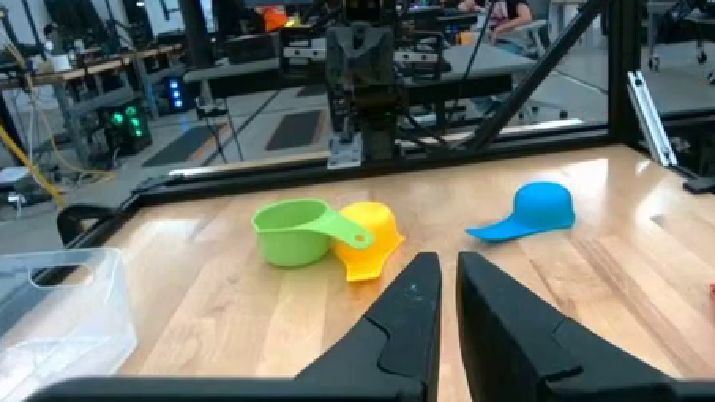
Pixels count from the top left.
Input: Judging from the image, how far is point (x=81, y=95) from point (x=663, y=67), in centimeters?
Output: roughly 581.4 centimeters
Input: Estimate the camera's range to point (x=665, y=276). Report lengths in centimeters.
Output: roughly 41.0 centimeters
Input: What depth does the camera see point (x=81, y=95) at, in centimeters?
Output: roughly 502.1 centimeters
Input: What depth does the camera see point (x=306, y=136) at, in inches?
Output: roughly 162.8 inches
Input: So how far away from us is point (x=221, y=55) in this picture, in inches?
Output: roughly 48.5 inches
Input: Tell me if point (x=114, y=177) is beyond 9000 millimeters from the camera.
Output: no
